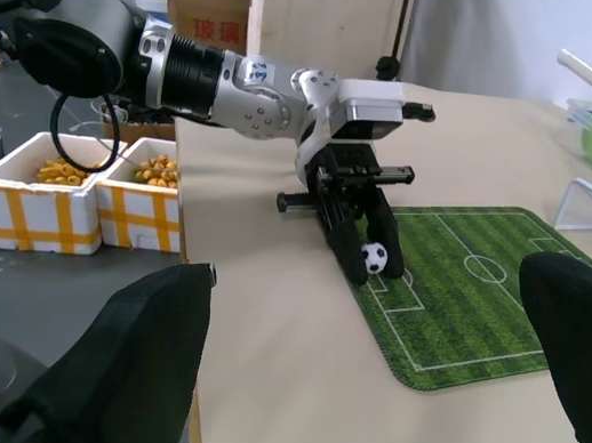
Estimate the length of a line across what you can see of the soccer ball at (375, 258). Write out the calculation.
Real span ≈ 2.1 cm
Opposite edges: (372, 243), (379, 272)
Apparent span = sqrt((379 - 372)^2 + (272 - 243)^2) = 30 px
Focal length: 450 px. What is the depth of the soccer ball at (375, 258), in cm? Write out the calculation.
Distance from the camera = focal length * real span / apparent span = 450 * 2.1 / 30 = 31.5 cm
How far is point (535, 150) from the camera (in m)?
0.66
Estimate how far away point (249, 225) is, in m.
0.35
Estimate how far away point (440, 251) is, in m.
0.36
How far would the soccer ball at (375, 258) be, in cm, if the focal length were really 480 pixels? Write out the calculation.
Distance from the camera = focal length * real span / apparent span = 480 * 2.1 / 30 = 33.6 cm
